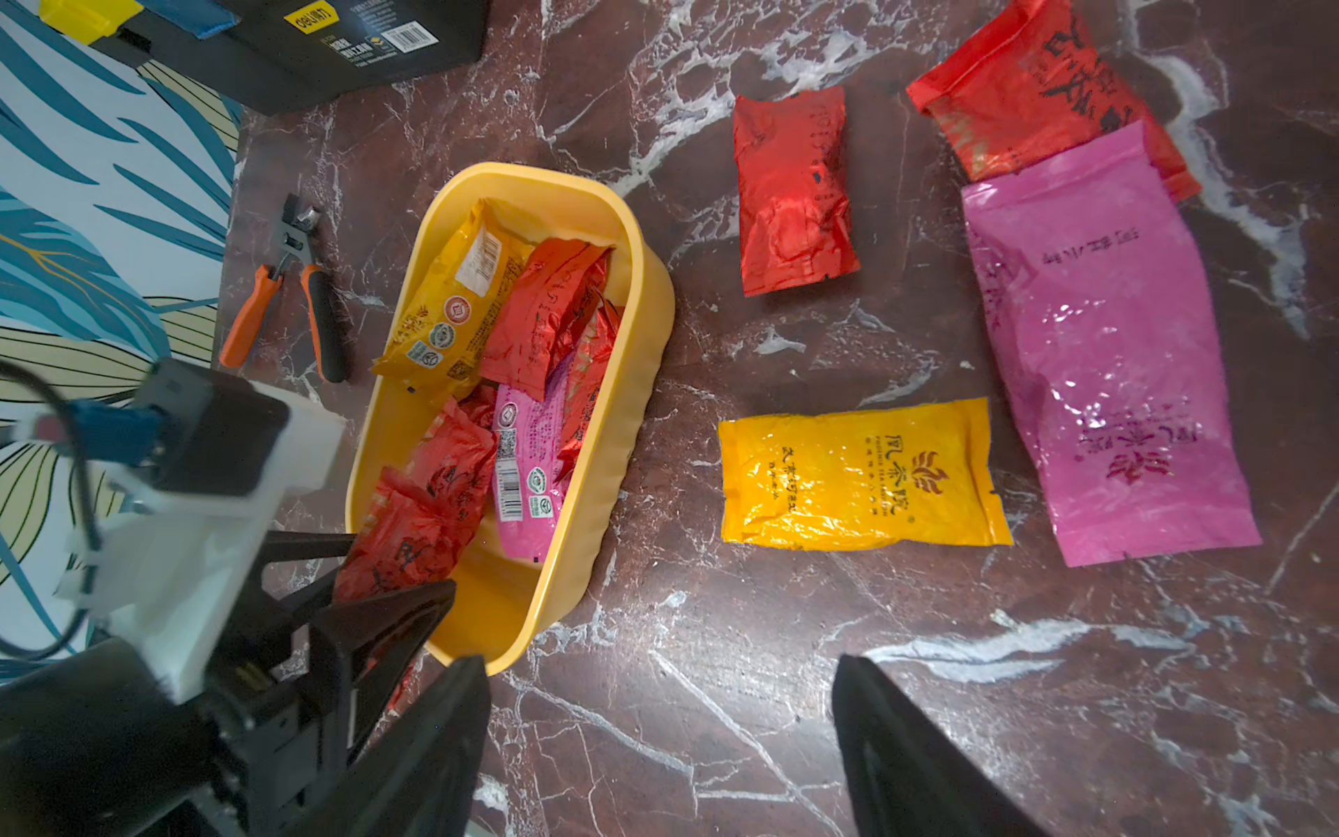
### Which direction, right or left, would a robot push the yellow-orange storage box @ (630, 405) to get it to the pink bag @ (1109, 347)?
Right.

### Would a robot that picked up the pink bag @ (1109, 347) and carried it to the yellow-orange storage box @ (630, 405) need to move it farther from the camera or closer to the camera?
Farther.

### With the pink bag @ (1109, 347) as the reference, is the orange bag @ (858, 475) to its left or right in the image?
Left.

### How far should the pink bag @ (1109, 347) move left/right, up/down and forward/back, in the camera's frame, to reach where the red bag @ (793, 192) is? (Unit: m) Round it.
0.09 m to the left, 0.07 m up, 0.06 m forward.

### In this photo, which way must the orange bag @ (858, 475) travel vertically to reach the pink bag @ (1109, 347): up or down?
Up.

### Is the gripper opening of 0.11 m too narrow to fit around the red bag @ (793, 192)?
No.

### Considering only the image's vertical axis, to reach the yellow-orange storage box @ (630, 405), which way does the red bag @ (793, 192) need to move?
Down.

